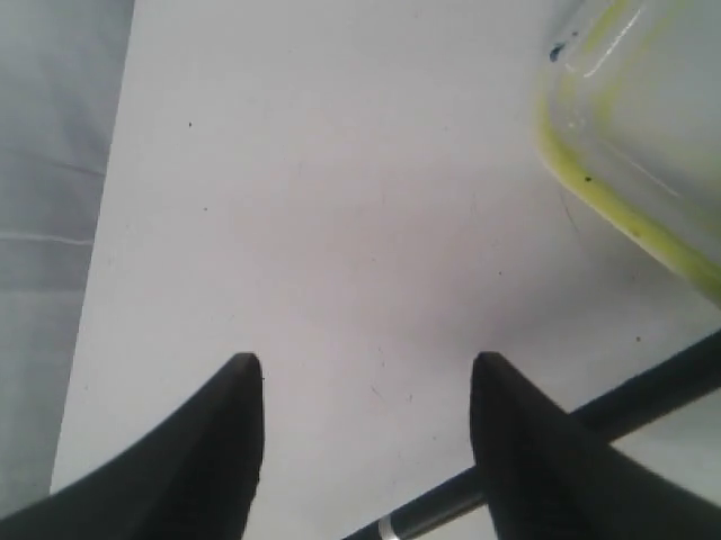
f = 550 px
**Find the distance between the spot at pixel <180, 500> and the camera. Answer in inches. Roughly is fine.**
About 3 in.

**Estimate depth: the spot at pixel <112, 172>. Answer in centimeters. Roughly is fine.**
About 33 cm.

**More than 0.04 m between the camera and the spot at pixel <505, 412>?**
Yes.

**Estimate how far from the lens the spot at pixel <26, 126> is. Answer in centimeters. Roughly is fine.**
About 34 cm.

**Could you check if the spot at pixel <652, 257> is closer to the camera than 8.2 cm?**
No.

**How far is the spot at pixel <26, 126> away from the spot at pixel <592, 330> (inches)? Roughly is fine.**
About 13 in.

